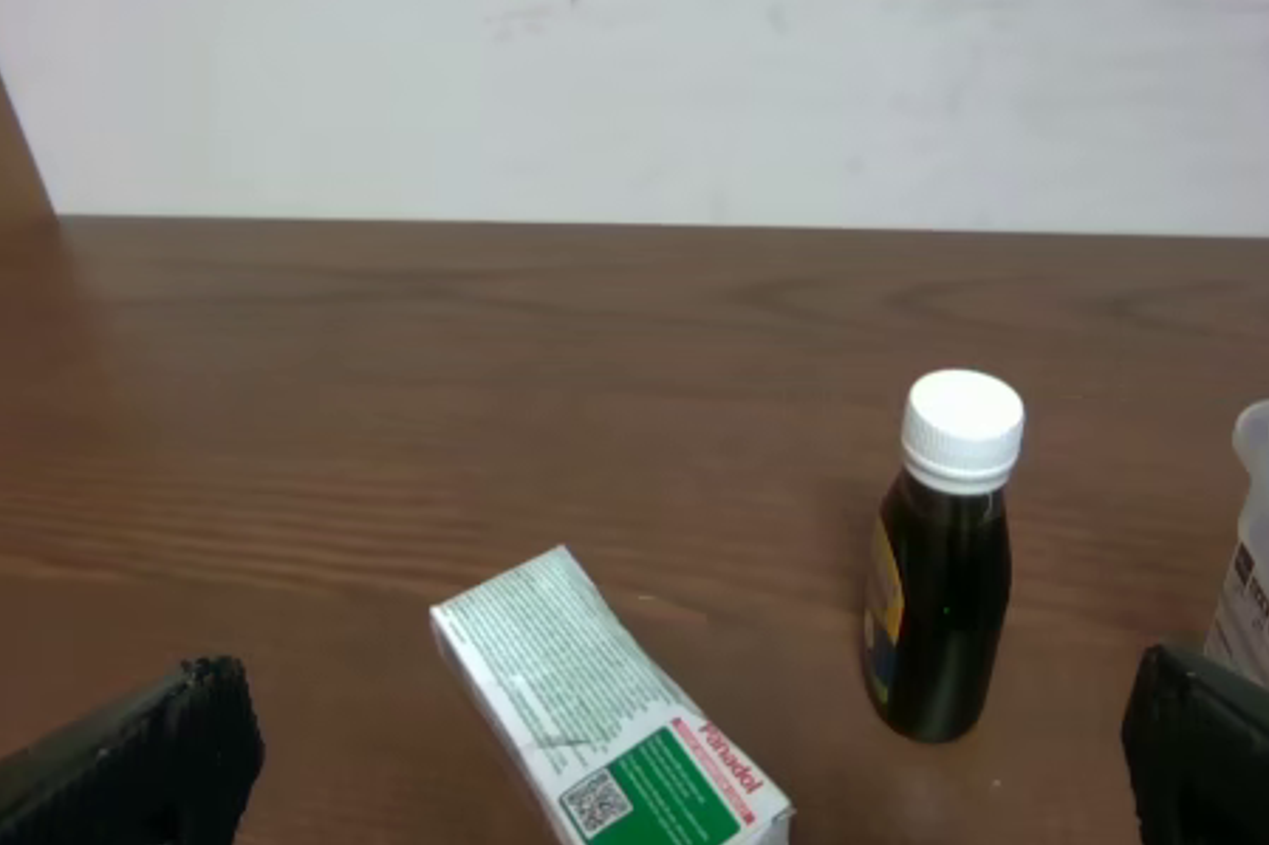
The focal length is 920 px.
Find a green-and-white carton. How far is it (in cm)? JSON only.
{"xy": [609, 753], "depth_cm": 24.0}
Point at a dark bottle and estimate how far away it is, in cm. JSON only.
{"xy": [945, 555], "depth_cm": 24.2}
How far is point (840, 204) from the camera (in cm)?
59.0
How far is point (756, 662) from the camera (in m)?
0.30
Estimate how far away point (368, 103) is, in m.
0.59
